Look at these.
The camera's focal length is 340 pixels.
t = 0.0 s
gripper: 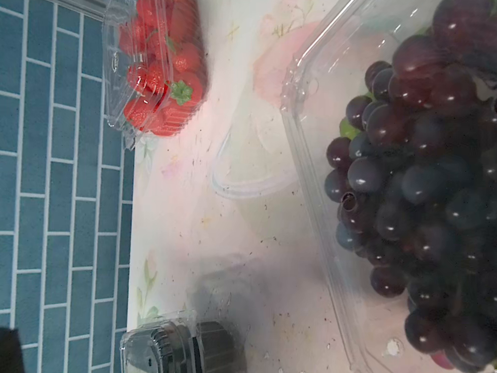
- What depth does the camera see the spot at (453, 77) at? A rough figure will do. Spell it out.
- One hundred thirty-five millimetres
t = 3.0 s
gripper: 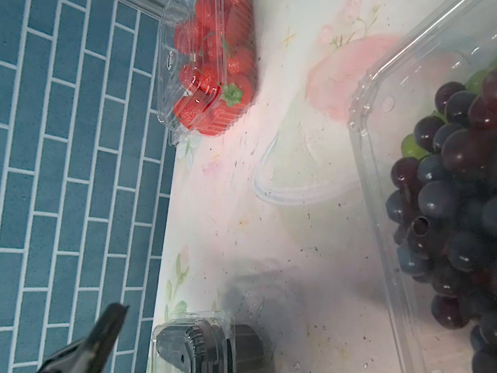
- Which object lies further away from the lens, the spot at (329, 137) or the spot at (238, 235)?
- The spot at (238, 235)
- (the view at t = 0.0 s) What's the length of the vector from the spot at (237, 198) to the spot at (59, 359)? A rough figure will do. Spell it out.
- Five hundred sixteen millimetres
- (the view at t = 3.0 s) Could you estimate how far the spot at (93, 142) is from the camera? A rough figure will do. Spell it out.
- Six hundred seventy-six millimetres
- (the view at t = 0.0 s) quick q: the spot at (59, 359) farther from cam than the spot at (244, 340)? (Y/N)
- Y
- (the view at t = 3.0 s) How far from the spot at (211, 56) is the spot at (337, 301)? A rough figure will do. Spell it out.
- Three hundred twenty-one millimetres
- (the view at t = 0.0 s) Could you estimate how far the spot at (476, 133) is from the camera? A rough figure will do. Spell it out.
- One hundred twenty-three millimetres
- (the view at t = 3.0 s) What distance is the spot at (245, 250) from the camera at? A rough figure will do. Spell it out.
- Four hundred thirty-two millimetres
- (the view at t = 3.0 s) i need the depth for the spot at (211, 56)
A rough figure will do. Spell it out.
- Four hundred fifty-four millimetres
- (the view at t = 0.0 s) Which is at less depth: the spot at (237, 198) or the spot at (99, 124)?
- The spot at (237, 198)
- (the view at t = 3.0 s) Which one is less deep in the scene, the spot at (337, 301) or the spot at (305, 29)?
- The spot at (337, 301)
